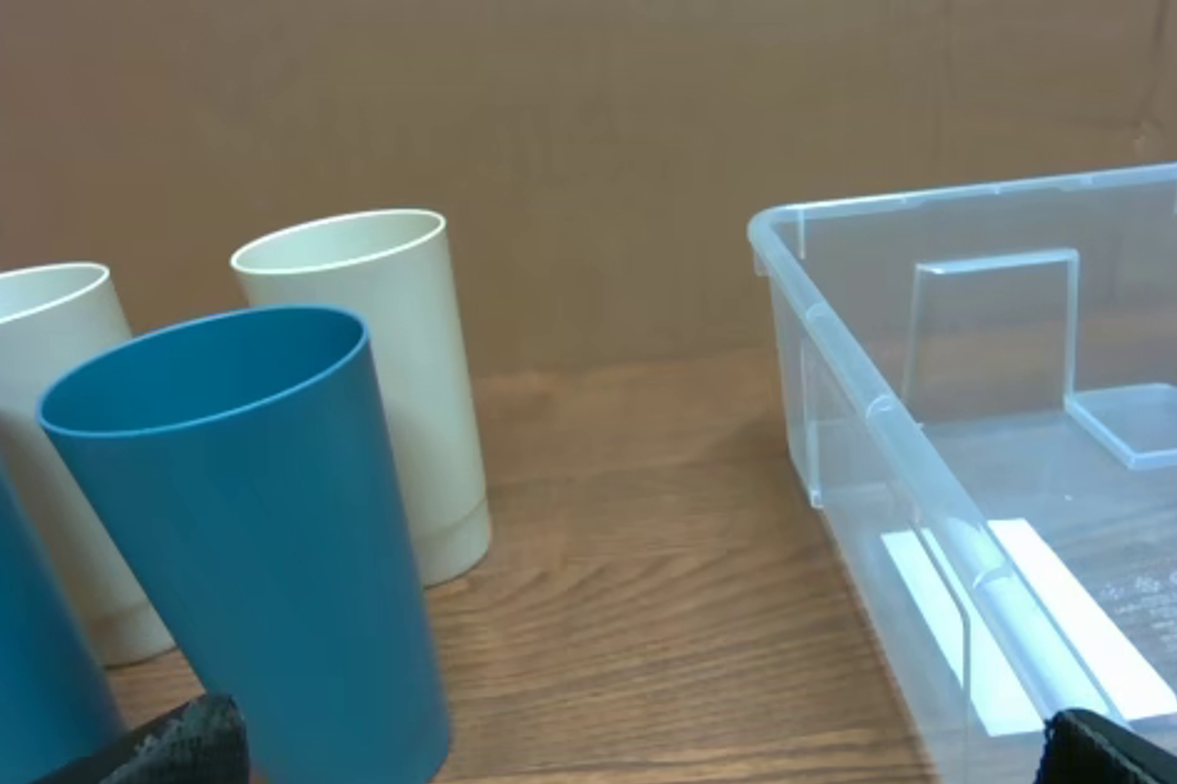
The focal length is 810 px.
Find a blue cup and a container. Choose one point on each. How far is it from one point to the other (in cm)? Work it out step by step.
Blue cup: at (212, 424), depth ≈ 20.0 cm
Container: at (1113, 357), depth ≈ 46.7 cm
Difference in the image plane ≈ 38.1 cm
Depth difference = 46.7 - 20.0 = 26.7 cm
Total distance = √(difference in the image plane² + depth difference²) = √(38.1² + 26.7²) = 46.5 cm
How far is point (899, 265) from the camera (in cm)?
43.3
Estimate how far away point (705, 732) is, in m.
0.305
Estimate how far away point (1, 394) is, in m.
0.300
